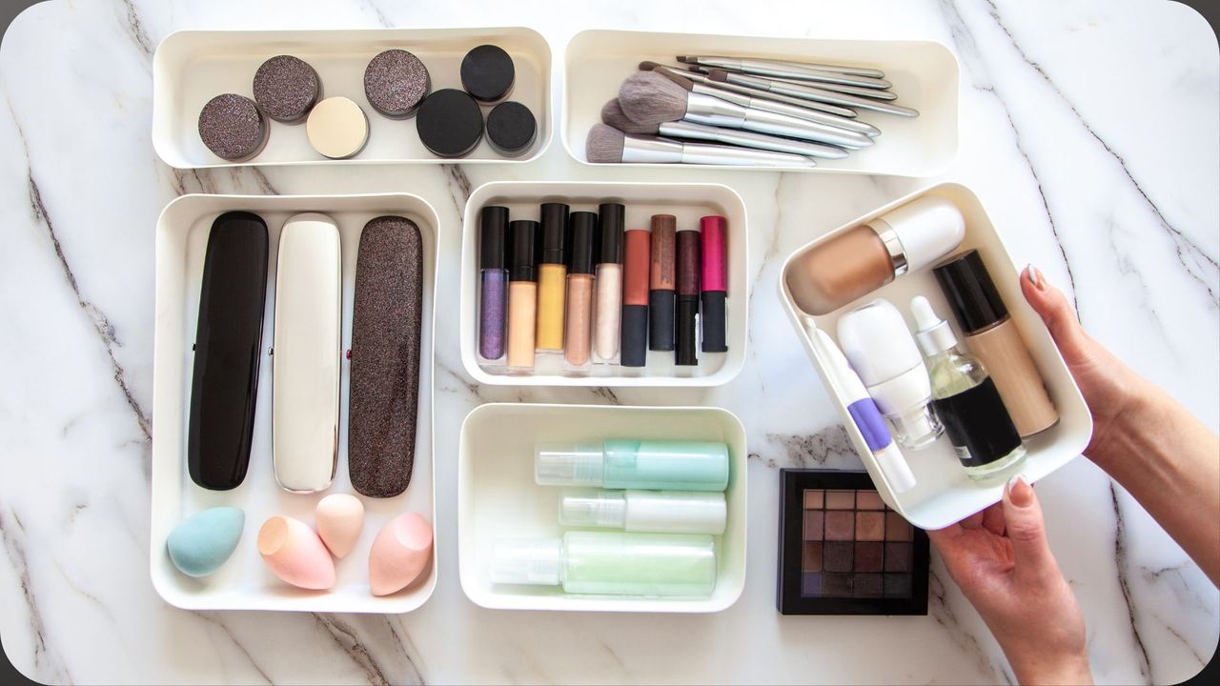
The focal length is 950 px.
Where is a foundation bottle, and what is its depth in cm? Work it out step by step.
Location: (996, 341)
Endpoints: (952, 257), (1042, 429)
Span in the image = √((1042 − 952)² + (429 − 257)²) = 194 px
True span ≈ 11.5 cm
Distance from the camera = focal length × true span ÷ span in the image = 950 × 11.5 ÷ 194 = 56.3 cm
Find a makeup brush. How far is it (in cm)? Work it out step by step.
Location: (719, 111)
Endpoints: (619, 91), (870, 143)
Span in the image = √((870 − 619)² + (143 − 91)²) = 256 px
True span ≈ 16.5 cm
Distance from the camera = focal length × true span ÷ span in the image = 950 × 16.5 ÷ 256 = 61.2 cm
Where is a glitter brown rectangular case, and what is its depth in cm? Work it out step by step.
Location: (384, 358)
Endpoints: (377, 497), (392, 216)
Span in the image = √((392 − 377)² + (497 − 216)²) = 281 px
True span ≈ 18.1 cm
Distance from the camera = focal length × true span ÷ span in the image = 950 × 18.1 ÷ 281 = 61.2 cm
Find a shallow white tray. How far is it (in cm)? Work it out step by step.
Location: (259, 478)
Endpoints: (270, 196), (277, 607)
Span in the image = √((277 − 270)² + (607 − 196)²) = 411 px
True span ≈ 26.7 cm
Distance from the camera = focal length × true span ÷ span in the image = 950 × 26.7 ÷ 411 = 61.7 cm
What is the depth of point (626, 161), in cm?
61.9
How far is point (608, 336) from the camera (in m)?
0.609
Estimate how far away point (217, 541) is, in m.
0.600
